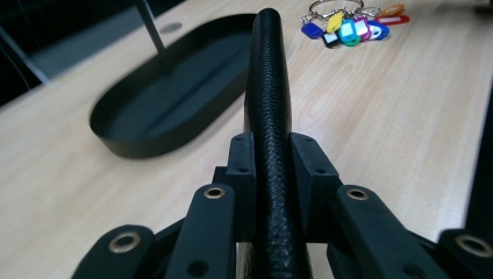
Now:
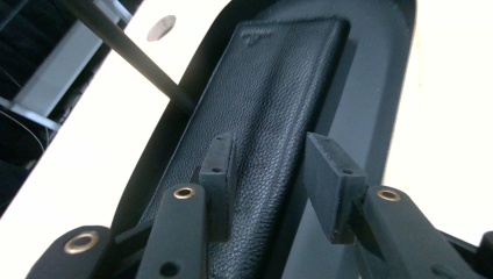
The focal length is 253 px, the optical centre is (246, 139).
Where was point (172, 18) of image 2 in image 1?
[180, 24]
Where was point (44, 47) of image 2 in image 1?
[75, 26]
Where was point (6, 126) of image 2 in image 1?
[11, 76]
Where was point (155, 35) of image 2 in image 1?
[165, 31]
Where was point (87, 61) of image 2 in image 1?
hidden
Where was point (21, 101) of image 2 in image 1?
[36, 60]
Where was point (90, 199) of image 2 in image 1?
[89, 96]
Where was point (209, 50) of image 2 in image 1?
[189, 40]
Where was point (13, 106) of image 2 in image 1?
[28, 61]
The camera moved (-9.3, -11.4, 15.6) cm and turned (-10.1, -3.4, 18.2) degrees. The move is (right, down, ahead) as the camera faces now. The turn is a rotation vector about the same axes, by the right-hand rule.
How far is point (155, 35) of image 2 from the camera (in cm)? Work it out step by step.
Same point in image 1: (165, 31)
Lens distortion: small
Without the rotation = (165, 31) rotated by (10.1, 3.4, -18.2) degrees = (136, 9)
Parallax in y = 9 - 35 = -26 px
Pixels from centre = 9 - 139 = -130 px
Depth = (focal length * move down - pixels from centre * move ahead) / parallax = (253 * (-11.4) - (-130) * 15.6) / (-26) = (-2884.2 - (-2028)) / (-26) = -856.2 / (-26) = 32.9 cm
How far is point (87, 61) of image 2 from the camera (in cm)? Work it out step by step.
Same point in image 1: hidden, so can't triangulate
Depth by eye: about 137.3 cm
